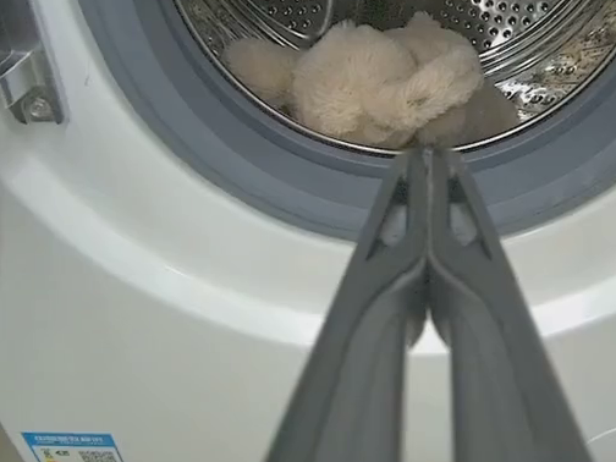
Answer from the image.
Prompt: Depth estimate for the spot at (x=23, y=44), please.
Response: 32.2 cm from the camera.

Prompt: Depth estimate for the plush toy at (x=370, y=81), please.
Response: 42.9 cm from the camera.

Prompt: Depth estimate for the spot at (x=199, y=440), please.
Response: 51.3 cm from the camera.

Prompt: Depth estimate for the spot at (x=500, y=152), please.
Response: 40.5 cm from the camera.

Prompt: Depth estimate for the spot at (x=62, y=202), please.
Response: 38.2 cm from the camera.

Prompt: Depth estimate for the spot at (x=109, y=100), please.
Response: 34.5 cm from the camera.

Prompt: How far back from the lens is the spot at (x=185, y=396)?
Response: Roughly 47.7 cm from the viewpoint.

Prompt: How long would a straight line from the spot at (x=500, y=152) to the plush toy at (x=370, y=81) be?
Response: It comes to 10.8 cm.

